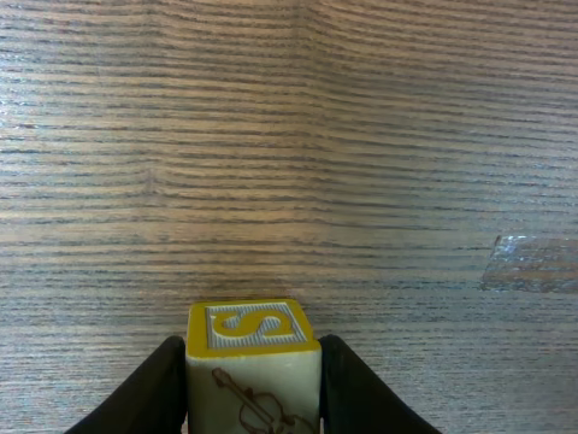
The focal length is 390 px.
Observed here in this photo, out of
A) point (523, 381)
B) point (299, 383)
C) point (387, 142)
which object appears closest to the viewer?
point (299, 383)

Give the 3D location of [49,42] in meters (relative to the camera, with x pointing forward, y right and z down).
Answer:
(0.089, -0.058, -0.042)

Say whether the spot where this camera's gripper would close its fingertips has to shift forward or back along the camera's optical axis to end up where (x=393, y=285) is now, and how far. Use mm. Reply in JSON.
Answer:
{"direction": "forward", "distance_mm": 24}

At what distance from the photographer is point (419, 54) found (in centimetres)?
11.0

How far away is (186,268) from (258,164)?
0.113 ft

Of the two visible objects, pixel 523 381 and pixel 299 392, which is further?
pixel 523 381

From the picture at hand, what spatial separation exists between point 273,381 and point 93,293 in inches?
2.17

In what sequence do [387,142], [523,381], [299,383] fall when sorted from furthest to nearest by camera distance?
[523,381], [387,142], [299,383]

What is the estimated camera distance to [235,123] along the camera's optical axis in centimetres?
10.2

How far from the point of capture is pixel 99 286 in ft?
0.334

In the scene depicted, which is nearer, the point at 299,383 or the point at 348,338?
the point at 299,383

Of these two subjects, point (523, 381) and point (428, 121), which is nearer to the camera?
point (428, 121)

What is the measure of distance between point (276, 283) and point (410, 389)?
0.189 ft

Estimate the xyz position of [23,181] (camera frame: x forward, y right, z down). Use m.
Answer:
(0.093, -0.067, -0.009)

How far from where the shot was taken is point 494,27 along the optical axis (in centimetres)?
11.3

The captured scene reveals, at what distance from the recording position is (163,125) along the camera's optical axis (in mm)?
98

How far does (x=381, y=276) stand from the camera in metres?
0.118

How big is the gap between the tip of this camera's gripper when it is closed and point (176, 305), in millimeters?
27

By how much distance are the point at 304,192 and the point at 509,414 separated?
0.346 ft

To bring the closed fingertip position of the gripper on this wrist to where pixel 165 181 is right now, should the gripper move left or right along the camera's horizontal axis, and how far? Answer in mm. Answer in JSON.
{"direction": "left", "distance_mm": 23}

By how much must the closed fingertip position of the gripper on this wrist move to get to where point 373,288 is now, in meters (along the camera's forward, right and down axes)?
(0.023, 0.034, -0.013)

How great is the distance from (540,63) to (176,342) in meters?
0.124

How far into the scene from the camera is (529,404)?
13.8cm

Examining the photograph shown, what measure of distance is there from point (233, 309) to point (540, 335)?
10.3cm

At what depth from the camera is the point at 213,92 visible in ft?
0.325

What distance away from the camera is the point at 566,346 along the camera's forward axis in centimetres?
13.6

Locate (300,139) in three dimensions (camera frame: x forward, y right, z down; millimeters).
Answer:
(106, 3, -21)
